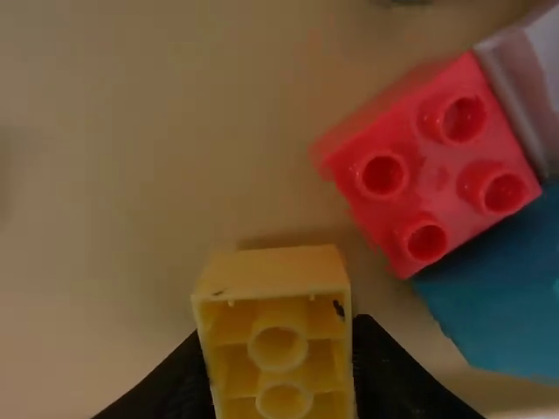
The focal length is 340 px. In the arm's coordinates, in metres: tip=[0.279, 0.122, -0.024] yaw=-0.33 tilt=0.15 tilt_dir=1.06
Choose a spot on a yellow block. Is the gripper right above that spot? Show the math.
Yellow block: pixel (280, 336)
Going straight down, the gripper lands at: (288, 336)
Gap right in the picture ≈ -0.002 m
Gap up in the picture ≈ 0.013 m
Picture right, in the arm's axes = (cos(yaw), sin(yaw)) = (cos(-0.33), sin(-0.33)) = (0.946, -0.324)
Picture up, in the arm's axes = (-sin(yaw), cos(yaw)) = (0.324, 0.946)
Move = gap right · picture right + gap up · picture up = -0.002 · (0.946, -0.324) + 0.013 · (0.324, 0.946) = (0.002, 0.013) m
Target = tip + move = (0.279, 0.122) + (0.002, 0.013) = (0.281, 0.135) m
Length of the move = √(0.002² + 0.013²) = 0.013 m
Lined up (within 0.02 m)? 0.013 < 0.02, so yes
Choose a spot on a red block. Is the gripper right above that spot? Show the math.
Red block: pixel (436, 161)
Going straight down, the gripper lands at: (288, 336)
Gap right in the picture ≈ 0.027 m
Gap up in the picture ≈ 0.051 m
Picture right, in the arm's axes = (cos(yaw), sin(yaw)) = (cos(-0.33), sin(-0.33)) = (0.946, -0.324)
Picture up, in the arm's axes = (-sin(yaw), cos(yaw)) = (0.324, 0.946)
Move = gap right · picture right + gap up · picture up = 0.027 · (0.946, -0.324) + 0.051 · (0.324, 0.946) = (0.042, 0.039) m
Target = tip + move = (0.279, 0.122) + (0.042, 0.039) = (0.321, 0.161) m
Length of the move = √(0.042² + 0.039²) = 0.057 m
Lined up (within 0.02 m)? 0.057 ≥ 0.02, so no
